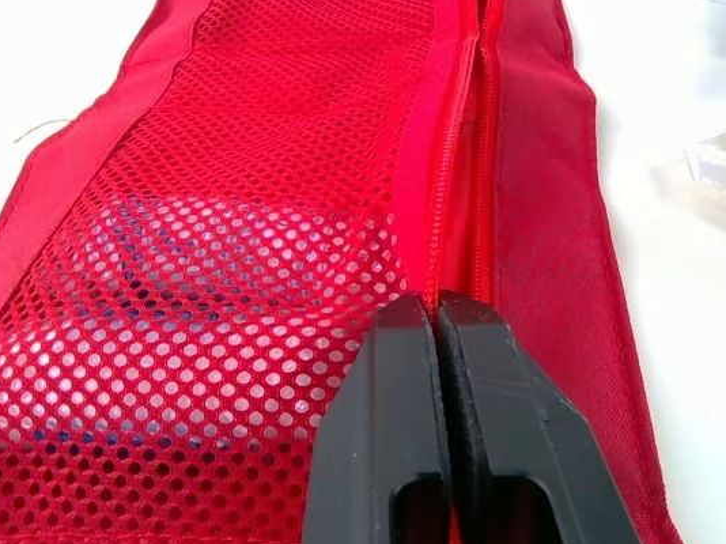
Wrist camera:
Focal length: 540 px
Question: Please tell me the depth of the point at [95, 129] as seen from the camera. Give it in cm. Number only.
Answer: 17.1

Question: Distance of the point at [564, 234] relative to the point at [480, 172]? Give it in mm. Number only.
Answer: 29

